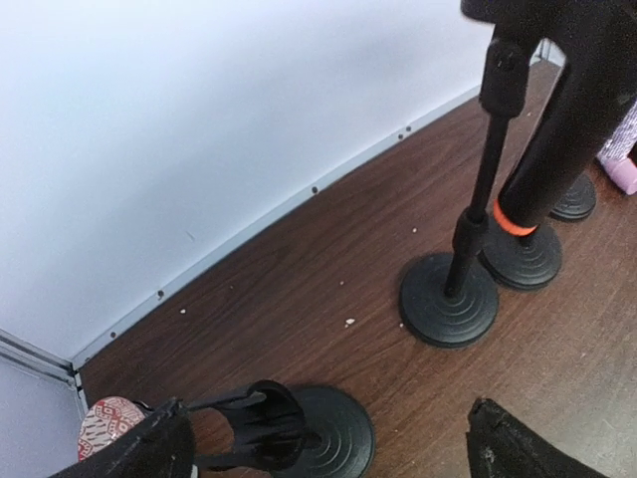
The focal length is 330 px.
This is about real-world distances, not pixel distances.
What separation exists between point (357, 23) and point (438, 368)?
1.352ft

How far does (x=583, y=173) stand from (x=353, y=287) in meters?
0.376

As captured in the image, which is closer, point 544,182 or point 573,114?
point 573,114

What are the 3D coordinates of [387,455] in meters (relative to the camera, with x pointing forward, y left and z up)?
(0.274, -0.057, -0.195)

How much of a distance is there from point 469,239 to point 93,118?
351 millimetres

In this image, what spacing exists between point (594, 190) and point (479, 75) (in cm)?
32.7

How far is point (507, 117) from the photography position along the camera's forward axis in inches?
5.49

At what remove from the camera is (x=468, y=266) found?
0.270 metres

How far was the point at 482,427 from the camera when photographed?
0.270 feet

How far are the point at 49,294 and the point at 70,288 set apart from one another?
0.031 meters

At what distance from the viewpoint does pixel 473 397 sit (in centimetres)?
28.7

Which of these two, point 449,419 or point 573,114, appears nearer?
point 573,114

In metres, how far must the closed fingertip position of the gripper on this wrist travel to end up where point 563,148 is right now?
0.150

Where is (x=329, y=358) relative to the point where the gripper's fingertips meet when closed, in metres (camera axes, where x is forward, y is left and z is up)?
(0.245, -0.002, -0.061)

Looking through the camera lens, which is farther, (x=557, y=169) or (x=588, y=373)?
(x=588, y=373)

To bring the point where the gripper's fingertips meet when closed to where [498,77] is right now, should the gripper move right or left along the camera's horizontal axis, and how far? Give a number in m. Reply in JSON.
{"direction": "right", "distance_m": 0.076}

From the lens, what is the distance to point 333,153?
48.3 centimetres

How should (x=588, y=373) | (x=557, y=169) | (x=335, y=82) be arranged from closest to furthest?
(x=557, y=169)
(x=588, y=373)
(x=335, y=82)

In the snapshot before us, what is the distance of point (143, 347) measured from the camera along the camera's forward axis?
1.257 ft

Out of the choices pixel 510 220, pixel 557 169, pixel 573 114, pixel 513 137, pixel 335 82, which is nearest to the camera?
pixel 573 114

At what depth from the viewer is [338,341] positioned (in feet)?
1.139

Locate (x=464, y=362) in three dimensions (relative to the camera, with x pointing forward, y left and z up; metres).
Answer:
(0.308, -0.139, -0.115)

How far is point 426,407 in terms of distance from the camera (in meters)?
0.292

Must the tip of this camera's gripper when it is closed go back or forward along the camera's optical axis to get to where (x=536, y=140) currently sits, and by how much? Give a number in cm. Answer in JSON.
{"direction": "forward", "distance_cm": 4.4}

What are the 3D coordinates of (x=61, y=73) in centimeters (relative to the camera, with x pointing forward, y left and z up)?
(20.6, 23.8, 15.7)

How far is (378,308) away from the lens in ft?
1.180

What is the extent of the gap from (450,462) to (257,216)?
39.3 centimetres
